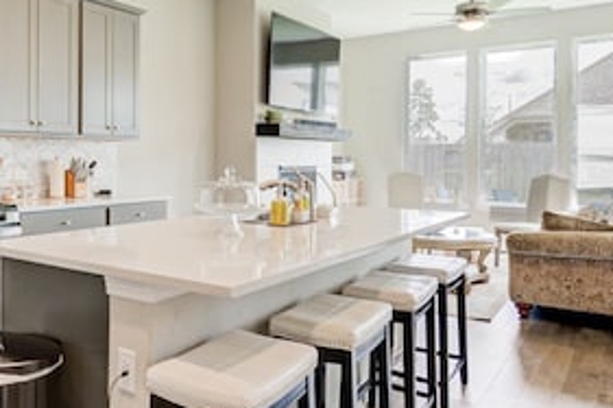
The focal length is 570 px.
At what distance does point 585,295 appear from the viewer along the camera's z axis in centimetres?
469

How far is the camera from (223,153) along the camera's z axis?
238 inches

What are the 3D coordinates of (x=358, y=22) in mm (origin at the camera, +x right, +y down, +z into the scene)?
(621, -2467, 7894)

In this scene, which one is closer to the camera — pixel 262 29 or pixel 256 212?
pixel 256 212

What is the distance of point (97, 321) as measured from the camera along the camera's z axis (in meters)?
1.73

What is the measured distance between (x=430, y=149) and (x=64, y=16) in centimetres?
581

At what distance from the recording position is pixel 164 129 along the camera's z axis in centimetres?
537

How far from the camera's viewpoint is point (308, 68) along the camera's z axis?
6593 mm

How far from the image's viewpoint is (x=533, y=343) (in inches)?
172

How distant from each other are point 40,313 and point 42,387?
32cm

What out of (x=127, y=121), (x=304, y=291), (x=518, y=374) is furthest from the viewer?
(x=127, y=121)

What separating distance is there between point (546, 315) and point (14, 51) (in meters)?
4.52

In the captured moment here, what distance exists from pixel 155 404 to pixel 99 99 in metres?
3.32

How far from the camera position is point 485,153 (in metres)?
8.22

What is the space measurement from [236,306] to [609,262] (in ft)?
11.3

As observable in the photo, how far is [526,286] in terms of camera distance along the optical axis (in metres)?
4.82

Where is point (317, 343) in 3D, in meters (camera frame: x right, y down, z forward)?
(0.01, 0.47, 2.05)

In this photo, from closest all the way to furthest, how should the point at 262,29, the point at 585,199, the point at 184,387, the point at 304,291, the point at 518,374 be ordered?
the point at 184,387 < the point at 304,291 < the point at 518,374 < the point at 262,29 < the point at 585,199

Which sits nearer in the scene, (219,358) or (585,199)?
(219,358)

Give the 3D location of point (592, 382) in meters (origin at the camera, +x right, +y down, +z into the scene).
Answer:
(1.52, 0.98, 3.69)

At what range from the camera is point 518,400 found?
3.35m

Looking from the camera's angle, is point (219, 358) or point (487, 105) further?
point (487, 105)

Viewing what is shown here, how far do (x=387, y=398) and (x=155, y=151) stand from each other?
3687 mm
